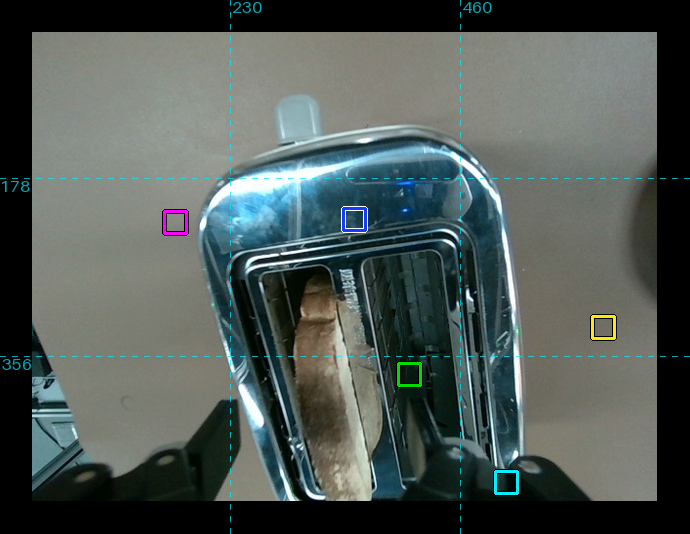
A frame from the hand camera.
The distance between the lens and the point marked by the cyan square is 4.1 inches.
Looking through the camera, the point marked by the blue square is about 6.7 inches away.
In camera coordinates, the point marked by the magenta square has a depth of 15.2 inches.
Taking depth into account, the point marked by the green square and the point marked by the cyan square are 5.0 inches apart.
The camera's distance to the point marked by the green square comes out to 9.0 inches.
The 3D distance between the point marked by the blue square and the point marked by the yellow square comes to 12.1 inches.
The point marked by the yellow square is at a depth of 13.8 inches.
